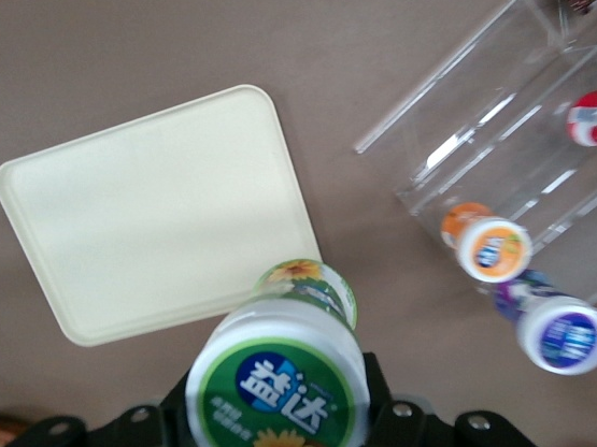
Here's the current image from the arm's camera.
**Question:** Does this frame include the green gum?
**Answer:** yes

**Question:** Going by depth from the camera, is the spot at pixel (179, 292) the nearer one relative to the spot at pixel (510, 238)?
**Answer:** no

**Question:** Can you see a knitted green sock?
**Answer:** no

**Question:** Give the depth of the spot at pixel (74, 86) relative to the camera. Report lengths in meters. Reply in plain English.
**Answer:** From the lens, the spot at pixel (74, 86) is about 0.515 metres away.

